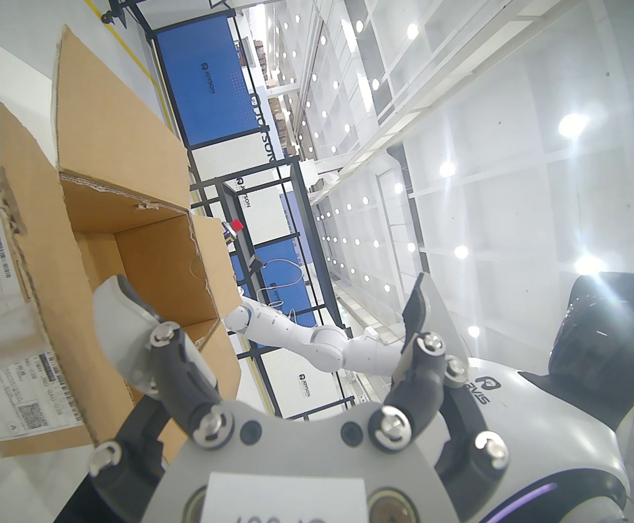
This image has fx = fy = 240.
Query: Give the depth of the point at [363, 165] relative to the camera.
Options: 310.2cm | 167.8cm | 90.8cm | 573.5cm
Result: 573.5cm
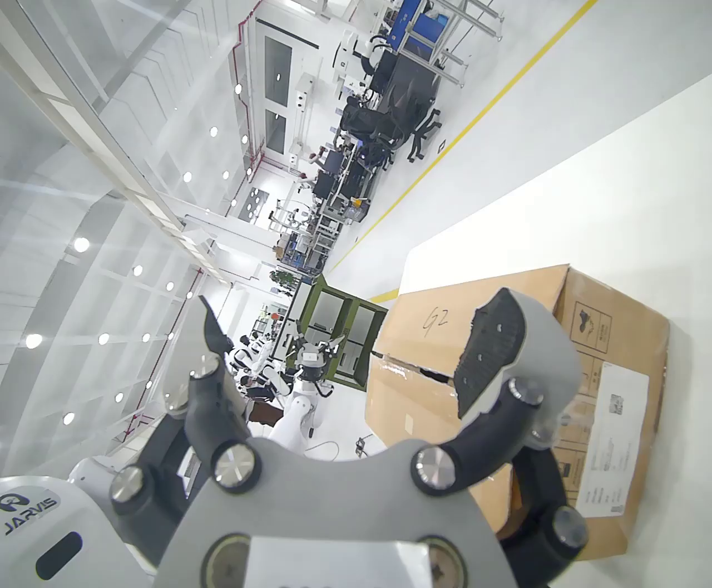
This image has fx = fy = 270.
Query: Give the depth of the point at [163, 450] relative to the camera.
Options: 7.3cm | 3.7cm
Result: 7.3cm
